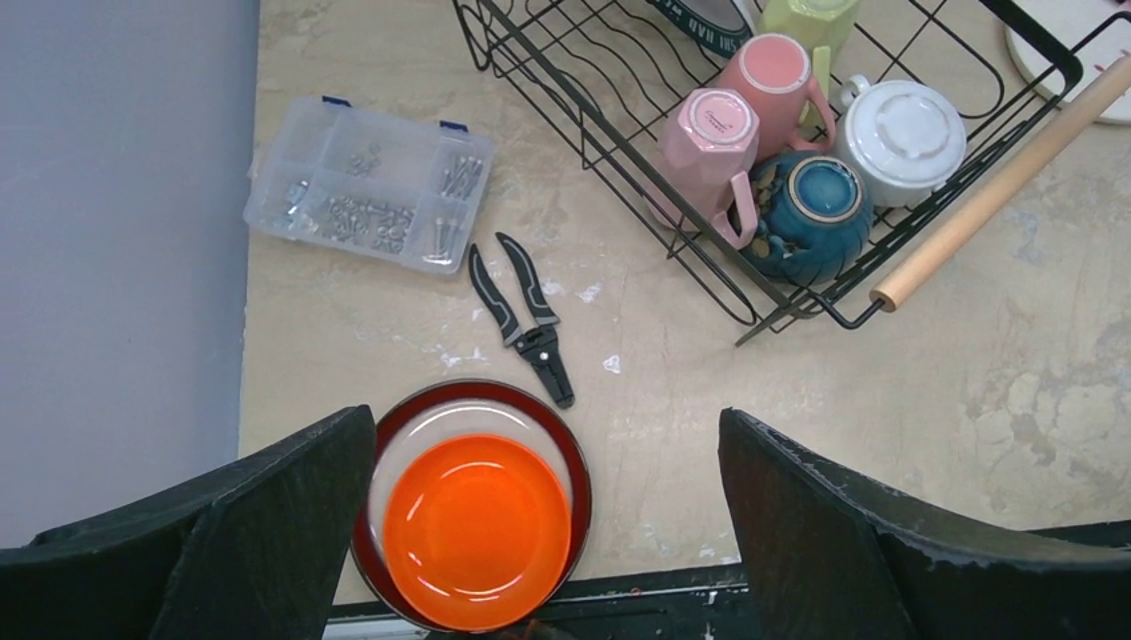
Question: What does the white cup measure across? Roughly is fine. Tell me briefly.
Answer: Looks like 109 millimetres.

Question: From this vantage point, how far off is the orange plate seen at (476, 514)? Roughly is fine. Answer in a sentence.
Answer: The orange plate seen at (476, 514) sits about 478 millimetres away.

